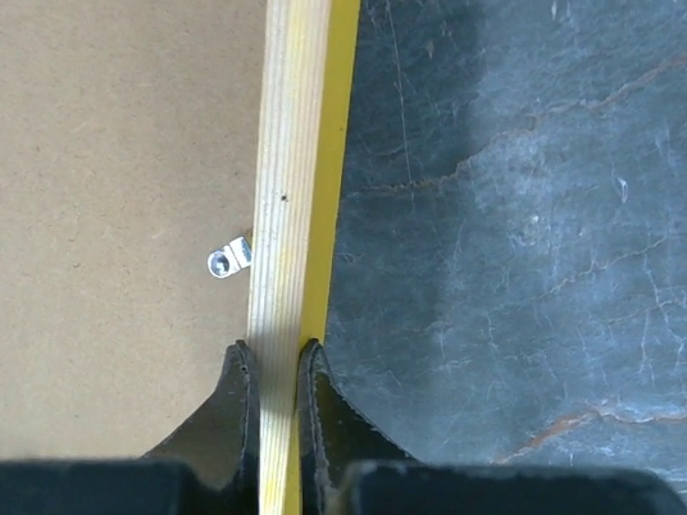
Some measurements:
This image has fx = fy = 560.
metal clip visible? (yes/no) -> Yes
